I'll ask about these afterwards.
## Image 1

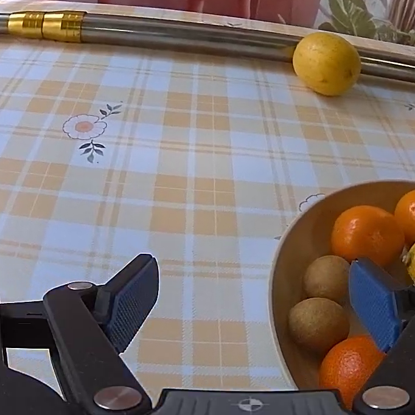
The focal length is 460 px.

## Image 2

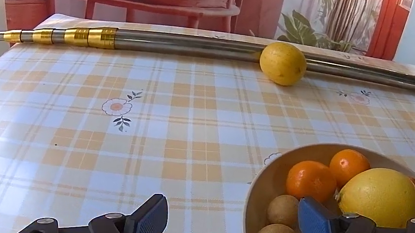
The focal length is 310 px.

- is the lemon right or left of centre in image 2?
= right
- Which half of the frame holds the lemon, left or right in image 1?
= right
